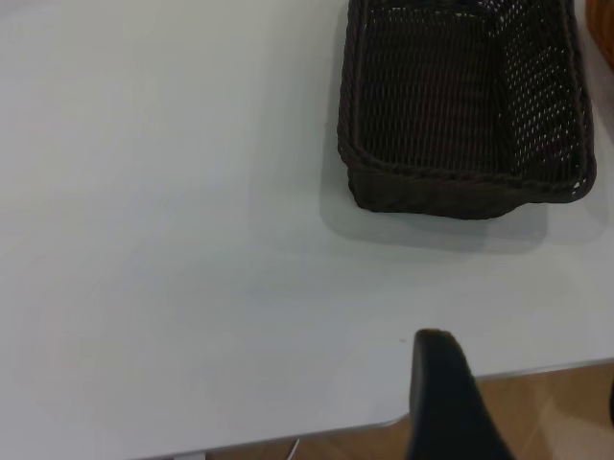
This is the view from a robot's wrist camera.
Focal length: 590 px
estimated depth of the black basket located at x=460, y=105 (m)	0.573
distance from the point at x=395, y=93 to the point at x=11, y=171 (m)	0.366
